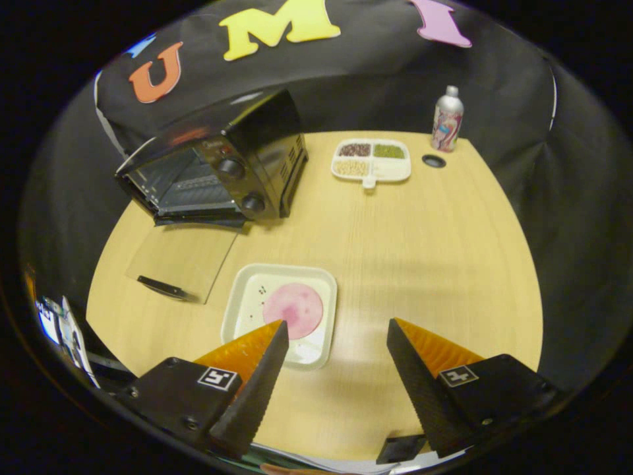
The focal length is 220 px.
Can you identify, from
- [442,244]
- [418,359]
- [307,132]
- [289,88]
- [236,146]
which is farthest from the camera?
[307,132]

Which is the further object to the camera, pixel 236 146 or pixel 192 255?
pixel 192 255

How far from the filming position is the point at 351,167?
0.389 metres

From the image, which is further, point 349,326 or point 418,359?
point 349,326

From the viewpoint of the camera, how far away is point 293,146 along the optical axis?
361mm

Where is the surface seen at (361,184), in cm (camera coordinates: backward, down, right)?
(-37.5, -11.2, 8.1)

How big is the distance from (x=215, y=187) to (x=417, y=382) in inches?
17.41

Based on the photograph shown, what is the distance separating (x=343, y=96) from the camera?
1.574 ft

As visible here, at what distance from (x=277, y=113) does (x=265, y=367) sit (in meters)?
0.363

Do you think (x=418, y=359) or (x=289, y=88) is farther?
(x=289, y=88)

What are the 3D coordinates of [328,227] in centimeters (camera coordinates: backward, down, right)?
(-33.3, -1.8, 1.9)

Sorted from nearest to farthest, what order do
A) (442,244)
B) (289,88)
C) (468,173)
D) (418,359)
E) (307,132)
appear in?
(418,359), (442,244), (468,173), (289,88), (307,132)

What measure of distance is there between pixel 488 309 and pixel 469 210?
19.4cm

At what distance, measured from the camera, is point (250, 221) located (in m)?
0.376

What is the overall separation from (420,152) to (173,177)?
23.79 inches

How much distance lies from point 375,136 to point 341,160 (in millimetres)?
178

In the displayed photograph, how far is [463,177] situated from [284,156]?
35.3 centimetres

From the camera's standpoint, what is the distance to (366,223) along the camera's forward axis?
0.323 metres

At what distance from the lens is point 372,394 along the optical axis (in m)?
0.180

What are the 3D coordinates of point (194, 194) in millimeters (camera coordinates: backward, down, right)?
(-388, -104, -259)

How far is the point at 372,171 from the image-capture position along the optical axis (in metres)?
0.369

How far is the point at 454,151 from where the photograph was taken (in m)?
0.395

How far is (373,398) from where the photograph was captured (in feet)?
0.580
